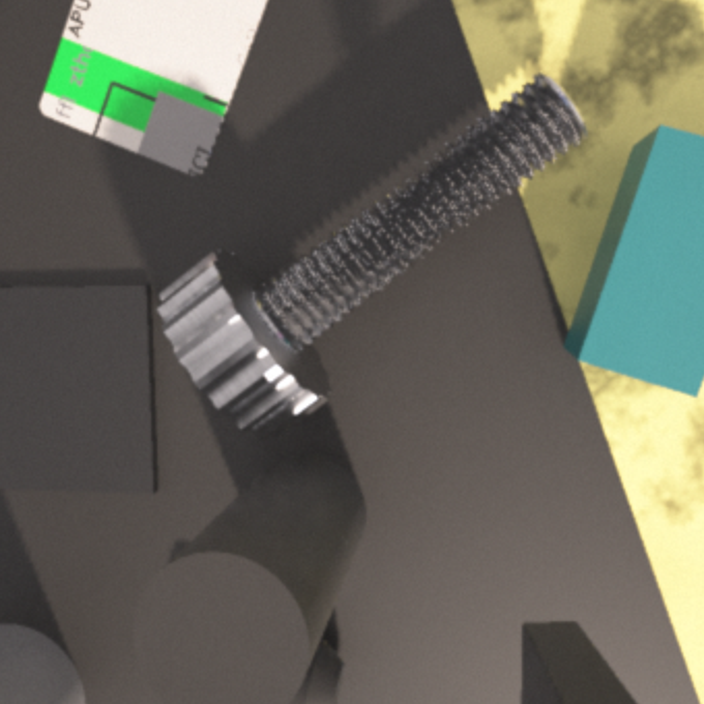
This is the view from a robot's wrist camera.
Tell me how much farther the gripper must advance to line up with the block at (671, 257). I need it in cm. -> roughly 6 cm
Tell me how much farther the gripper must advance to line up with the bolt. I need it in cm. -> roughly 8 cm
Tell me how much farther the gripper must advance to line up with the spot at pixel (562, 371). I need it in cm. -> roughly 10 cm
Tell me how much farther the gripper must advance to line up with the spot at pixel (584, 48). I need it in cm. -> roughly 10 cm
